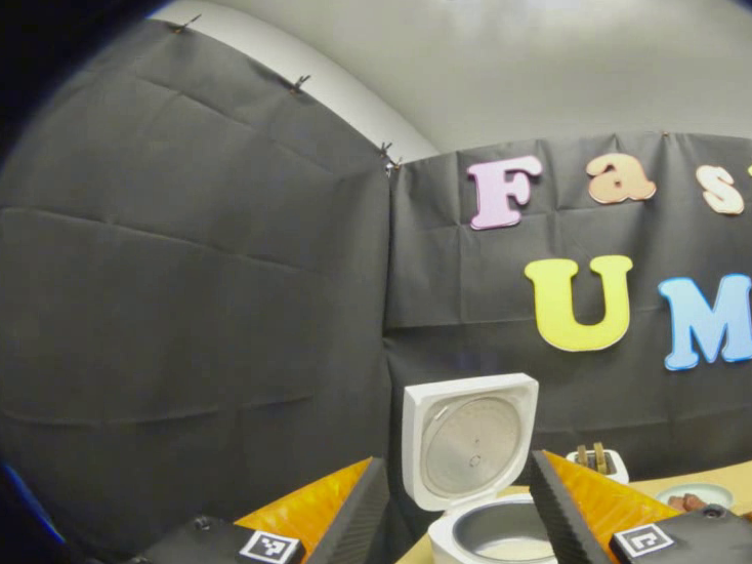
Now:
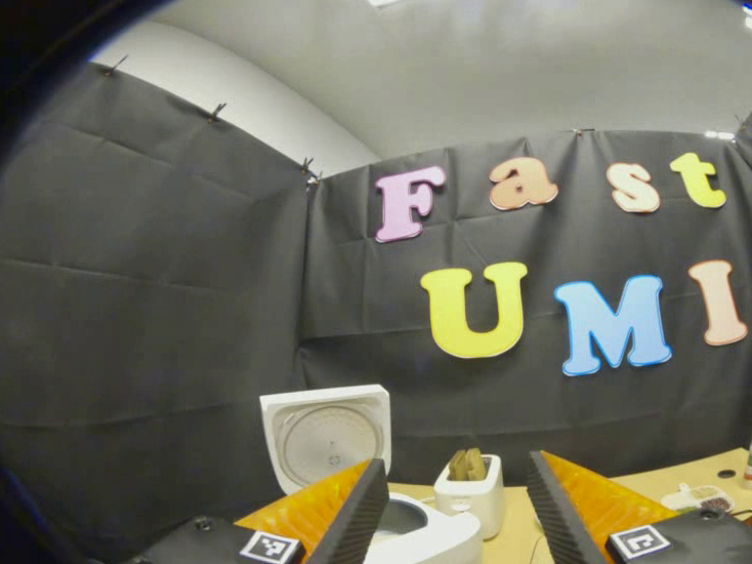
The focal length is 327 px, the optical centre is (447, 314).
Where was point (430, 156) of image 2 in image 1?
[521, 146]
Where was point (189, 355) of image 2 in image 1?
[267, 339]
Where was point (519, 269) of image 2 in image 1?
[625, 262]
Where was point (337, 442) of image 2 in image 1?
[481, 438]
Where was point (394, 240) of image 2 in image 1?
[492, 228]
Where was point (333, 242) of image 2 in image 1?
[422, 228]
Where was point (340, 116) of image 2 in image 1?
[402, 108]
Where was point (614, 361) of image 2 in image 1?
[710, 356]
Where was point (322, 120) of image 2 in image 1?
[384, 111]
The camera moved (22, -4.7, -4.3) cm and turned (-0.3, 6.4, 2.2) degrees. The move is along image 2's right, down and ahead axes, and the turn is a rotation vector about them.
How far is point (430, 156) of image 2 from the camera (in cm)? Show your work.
In image 1: (521, 146)
Lens distortion: too large to triangulate
Depth by eye ≈ 126.0 cm
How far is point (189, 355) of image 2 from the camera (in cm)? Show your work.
In image 1: (267, 339)
Lens distortion: too large to triangulate
Depth by eye ≈ 73.7 cm
